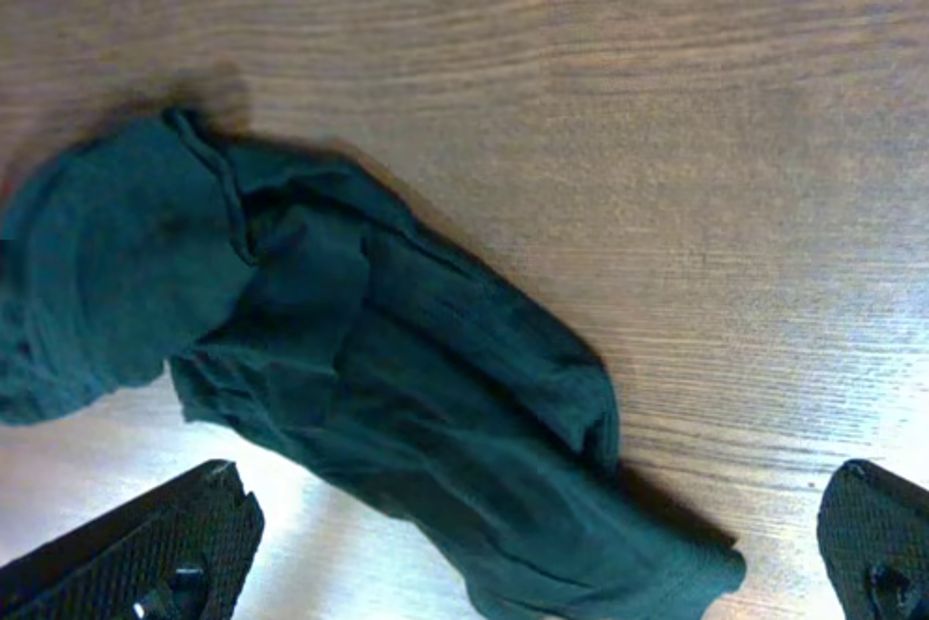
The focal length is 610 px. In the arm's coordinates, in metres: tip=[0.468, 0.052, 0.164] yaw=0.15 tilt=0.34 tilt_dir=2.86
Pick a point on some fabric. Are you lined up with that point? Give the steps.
Fabric: at (218, 255)
Spot straight below the gripper: (667, 307)
Offset right in the image ≈ -0.201 m
Offset up in the image ≈ 0.016 m
Image right, in the arm's axes = (cos(yaw), sin(yaw)) = (cos(0.15), sin(0.15)) = (0.989, 0.149)
Image up, in the arm's axes = (-sin(yaw), cos(yaw)) = (-0.149, 0.989)
Move = offset right × image right + offset up × image up = -0.201 × (0.989, 0.149) + 0.016 × (-0.149, 0.989) = (-0.201, -0.014) m
Goal = tip + move = (0.468, 0.052) + (-0.201, -0.014) = (0.267, 0.038) m
Distance to move = √((-0.201)² + (-0.014)²) = 0.201 m
Lined up (within 0.02 m)? 0.201 ≥ 0.02, so no
